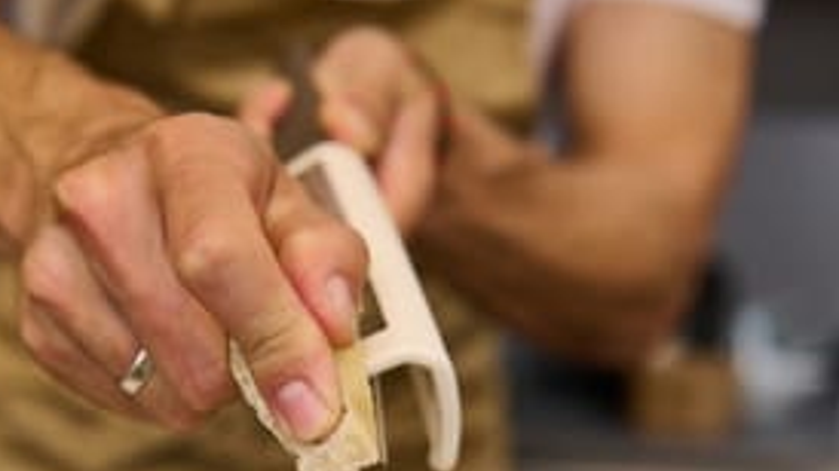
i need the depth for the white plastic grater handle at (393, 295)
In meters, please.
0.841 meters
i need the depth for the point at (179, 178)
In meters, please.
0.844 meters
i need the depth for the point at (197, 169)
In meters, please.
0.842 meters
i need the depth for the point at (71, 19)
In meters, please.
1.308 meters
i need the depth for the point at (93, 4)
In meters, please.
1.286 meters
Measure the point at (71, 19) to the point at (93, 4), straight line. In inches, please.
1.0 inches
